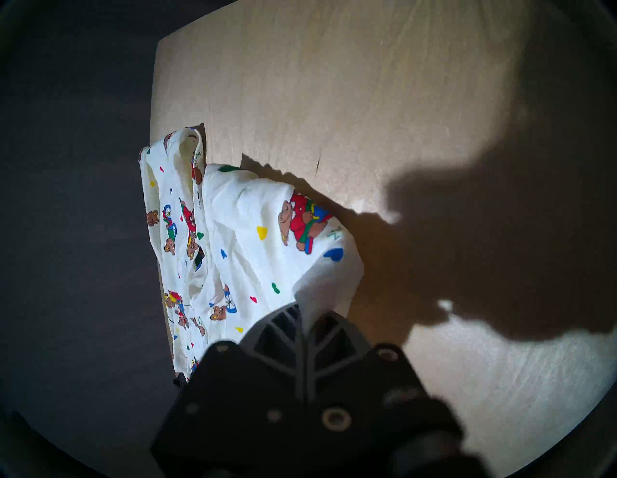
Prompt: Where along the depth axis is pixel (x=442, y=381), counting from the camera?
Response: 11.1 centimetres

Prompt: Where along the depth axis is pixel (x=183, y=134), counting from the camera?
Response: 22.5 centimetres

Prompt: Where along the depth axis is pixel (x=158, y=388), counting from the camera?
Response: 133.9 centimetres

